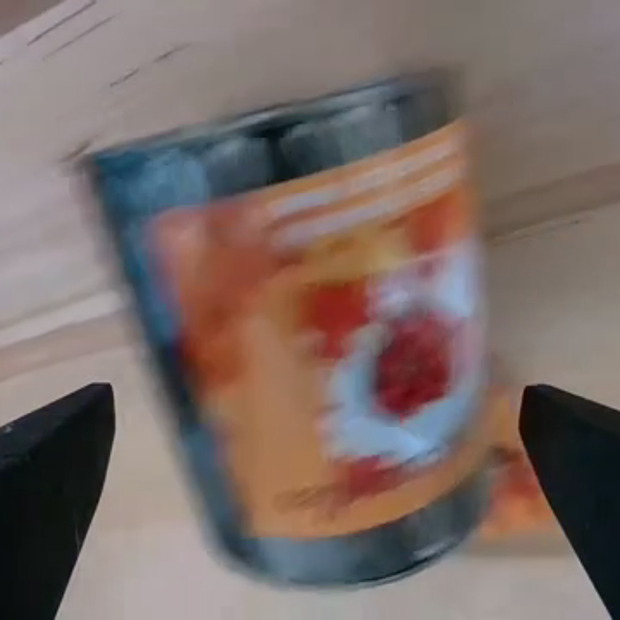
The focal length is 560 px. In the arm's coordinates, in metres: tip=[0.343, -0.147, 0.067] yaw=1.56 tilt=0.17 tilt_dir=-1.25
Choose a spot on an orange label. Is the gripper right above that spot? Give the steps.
Orange label: at (297, 328)
Where the gripper would land: (316, 412)
Error right in the picture ≈ -0.003 m
Error up in the picture ≈ 0.022 m
Picture right, in the arm's axes = (cos(yaw), sin(yaw)) = (cos(1.56), sin(1.56)) = (0.011, 1.000)
Picture up, in the arm's axes = (-sin(yaw), cos(yaw)) = (-1.000, 0.011)
Move = error right × picture right + error up × picture up = -0.003 × (0.011, 1.000) + 0.022 × (-1.000, 0.011) = (-0.022, -0.003) m
Goal = tip + move = (0.343, -0.147) + (-0.022, -0.003) = (0.321, -0.150) m
Distance to move = √((-0.022)² + (-0.003)²) = 0.022 m
Lined up (within 0.02 m)? 0.022 ≥ 0.02, so no
